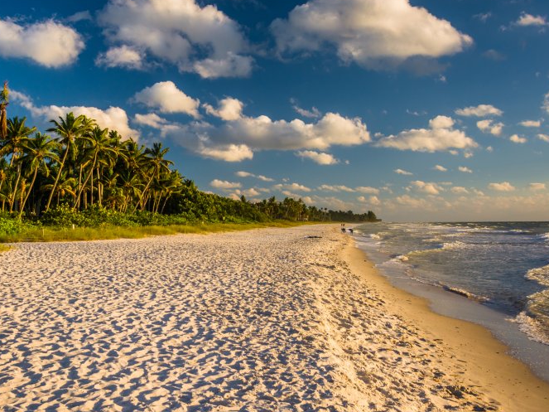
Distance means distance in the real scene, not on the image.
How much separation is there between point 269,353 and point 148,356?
212 centimetres

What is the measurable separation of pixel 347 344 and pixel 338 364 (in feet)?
4.63

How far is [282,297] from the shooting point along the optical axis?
1259 centimetres

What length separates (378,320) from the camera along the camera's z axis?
11.1 meters

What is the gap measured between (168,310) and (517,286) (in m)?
15.4

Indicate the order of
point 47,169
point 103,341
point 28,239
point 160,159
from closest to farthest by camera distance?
point 103,341 → point 28,239 → point 47,169 → point 160,159

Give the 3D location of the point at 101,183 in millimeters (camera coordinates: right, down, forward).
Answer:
(-24089, -3092, 55884)

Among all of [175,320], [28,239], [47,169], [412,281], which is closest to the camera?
[175,320]

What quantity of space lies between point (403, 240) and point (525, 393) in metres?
48.0

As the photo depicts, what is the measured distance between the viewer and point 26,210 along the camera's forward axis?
57718mm

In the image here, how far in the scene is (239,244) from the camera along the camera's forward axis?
3377cm

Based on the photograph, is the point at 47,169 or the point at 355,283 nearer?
the point at 355,283

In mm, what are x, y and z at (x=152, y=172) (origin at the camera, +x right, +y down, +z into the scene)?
(-18719, -5201, 62149)

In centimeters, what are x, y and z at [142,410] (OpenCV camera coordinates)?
(-168, 257, 531)

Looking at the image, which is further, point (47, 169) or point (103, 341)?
point (47, 169)

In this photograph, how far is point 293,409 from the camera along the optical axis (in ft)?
18.7

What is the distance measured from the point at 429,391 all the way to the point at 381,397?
3.27 ft

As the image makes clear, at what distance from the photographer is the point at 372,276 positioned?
20.2 m

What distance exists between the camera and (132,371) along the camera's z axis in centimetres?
643

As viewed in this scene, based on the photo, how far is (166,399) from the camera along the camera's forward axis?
568 centimetres

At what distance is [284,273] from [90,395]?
40.1 feet

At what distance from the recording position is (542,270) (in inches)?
933

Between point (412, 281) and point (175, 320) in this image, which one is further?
point (412, 281)
